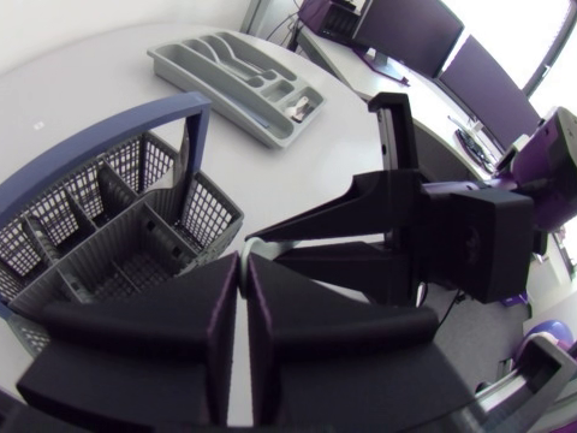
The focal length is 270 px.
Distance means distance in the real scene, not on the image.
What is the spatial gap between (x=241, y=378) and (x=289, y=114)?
508 mm

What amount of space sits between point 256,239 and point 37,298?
187 millimetres

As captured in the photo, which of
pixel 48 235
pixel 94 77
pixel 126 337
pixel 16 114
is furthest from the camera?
pixel 94 77

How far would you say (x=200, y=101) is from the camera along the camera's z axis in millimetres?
172

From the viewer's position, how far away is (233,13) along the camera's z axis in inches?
38.41

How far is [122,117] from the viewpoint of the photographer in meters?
0.12

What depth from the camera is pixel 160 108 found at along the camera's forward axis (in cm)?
14.5

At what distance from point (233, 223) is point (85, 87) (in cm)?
44.7

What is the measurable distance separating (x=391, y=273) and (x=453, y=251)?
0.117 ft

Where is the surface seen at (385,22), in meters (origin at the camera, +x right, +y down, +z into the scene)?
(0.473, -0.832, 0.931)

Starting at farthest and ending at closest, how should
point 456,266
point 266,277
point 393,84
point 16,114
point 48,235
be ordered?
point 393,84 > point 16,114 > point 48,235 > point 456,266 > point 266,277

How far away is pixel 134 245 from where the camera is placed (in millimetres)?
252

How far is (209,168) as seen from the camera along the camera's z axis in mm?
411

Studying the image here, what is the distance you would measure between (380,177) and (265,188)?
322mm

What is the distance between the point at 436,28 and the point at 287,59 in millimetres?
922

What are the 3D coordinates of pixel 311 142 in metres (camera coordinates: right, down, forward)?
(0.053, -0.156, 0.566)

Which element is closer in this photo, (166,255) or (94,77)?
(166,255)

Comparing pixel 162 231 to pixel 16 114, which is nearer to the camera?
pixel 162 231

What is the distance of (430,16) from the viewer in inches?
36.58

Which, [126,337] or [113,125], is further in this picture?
[113,125]

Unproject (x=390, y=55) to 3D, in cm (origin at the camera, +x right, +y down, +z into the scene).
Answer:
(53.1, -75.7, 110.2)

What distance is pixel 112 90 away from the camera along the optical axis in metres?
0.40

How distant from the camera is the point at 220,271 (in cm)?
7.9
